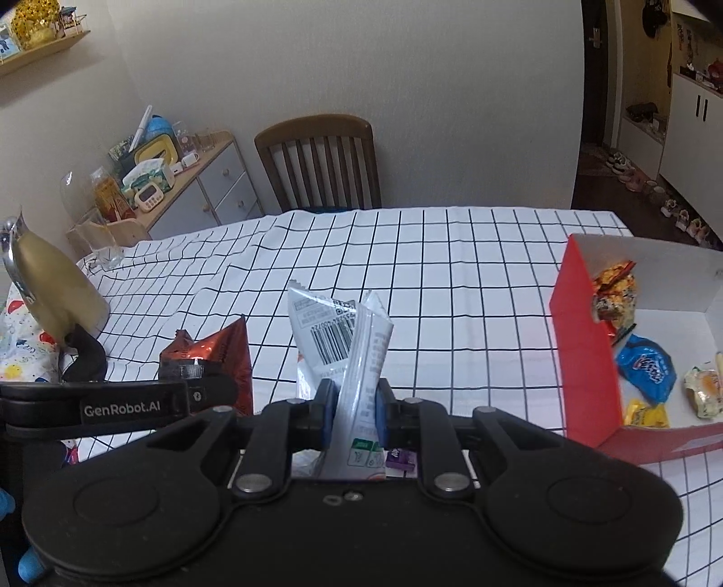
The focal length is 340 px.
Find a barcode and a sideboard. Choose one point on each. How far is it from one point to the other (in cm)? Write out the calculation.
Barcode: pixel (343, 343), depth: about 12.9 cm
Sideboard: pixel (199, 181), depth: about 82.3 cm
Gap in the image plane: about 56.8 cm
Depth gap = 82.3 - 12.9 = 69.4 cm
Distance = sqrt(gap in the image plane^2 + depth gap^2) = sqrt(56.8^2 + 69.4^2) = 89.7 cm
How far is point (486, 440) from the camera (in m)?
0.077
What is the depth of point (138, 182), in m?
0.699
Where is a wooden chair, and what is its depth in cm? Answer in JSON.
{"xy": [321, 163], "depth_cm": 103.1}
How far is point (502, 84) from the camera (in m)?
0.773
